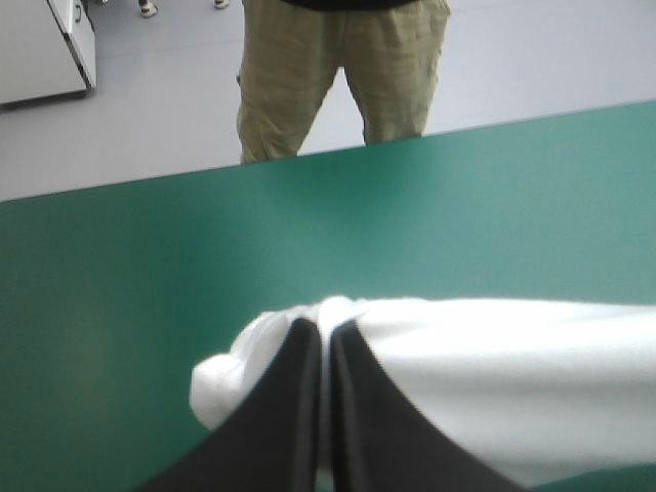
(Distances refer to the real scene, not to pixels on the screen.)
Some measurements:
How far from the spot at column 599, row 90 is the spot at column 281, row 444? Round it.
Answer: 2.2 meters
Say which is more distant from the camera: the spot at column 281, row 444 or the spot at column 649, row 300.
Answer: The spot at column 649, row 300
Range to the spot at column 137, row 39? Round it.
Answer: 2.3 meters
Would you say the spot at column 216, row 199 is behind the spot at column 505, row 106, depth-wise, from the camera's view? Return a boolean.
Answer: False
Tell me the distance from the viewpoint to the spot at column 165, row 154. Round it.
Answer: 1.8 meters
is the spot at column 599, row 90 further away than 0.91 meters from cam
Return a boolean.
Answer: True
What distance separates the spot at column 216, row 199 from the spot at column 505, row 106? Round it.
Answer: 1.5 meters
